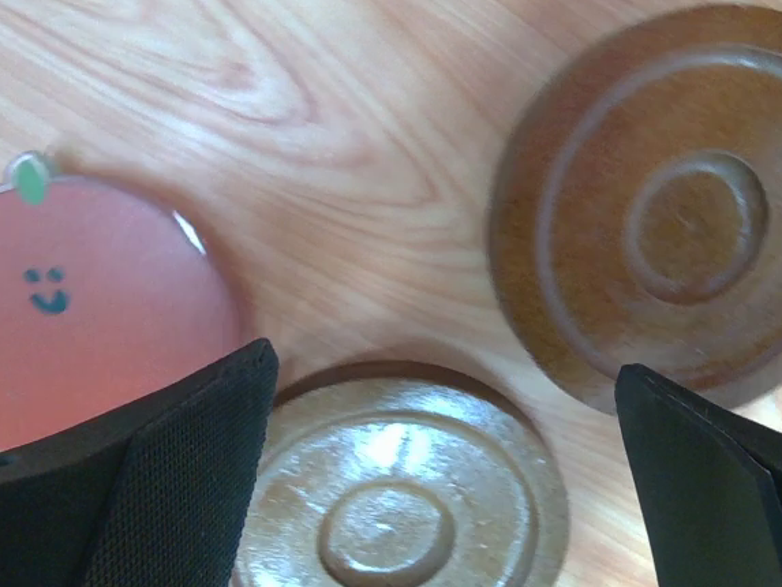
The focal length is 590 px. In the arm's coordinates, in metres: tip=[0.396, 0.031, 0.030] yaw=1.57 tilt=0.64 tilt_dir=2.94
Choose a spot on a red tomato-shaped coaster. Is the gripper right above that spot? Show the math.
Red tomato-shaped coaster: at (51, 306)
Spot straight below the gripper: (436, 348)
Error right in the image ~ -0.100 m
Error up in the image ~ 0.015 m
Image right, in the arm's axes = (cos(yaw), sin(yaw)) = (cos(1.57), sin(1.57)) = (0.001, 1.000)
Image up, in the arm's axes = (-sin(yaw), cos(yaw)) = (-1.000, 0.001)
Move = error right * image right + error up * image up = -0.100 * (0.001, 1.000) + 0.015 * (-1.000, 0.001) = (-0.015, -0.100) m
Target = tip + move = (0.396, 0.031) + (-0.015, -0.100) = (0.381, -0.069) m
Length of the move = sqrt((-0.015)**2 + (-0.100)**2) = 0.101 m
Lined up (within 0.02 m)? 0.101 >= 0.02, so no
